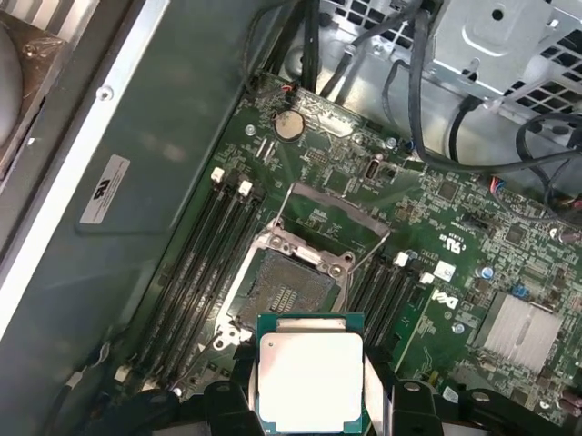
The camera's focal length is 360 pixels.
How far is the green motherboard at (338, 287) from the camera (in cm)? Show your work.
True size: about 30.0 cm
Opposite edges: (183, 215), (561, 392)
Size in the image = sqrt((561 - 183)^2 + (392 - 215)^2) = 417 px
Depth = focal length * true size / size in the image = 360 * 30.0 / 417 = 25.9 cm
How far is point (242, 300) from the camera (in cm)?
25.4
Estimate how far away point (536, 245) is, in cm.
25.9
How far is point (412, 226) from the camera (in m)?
0.259
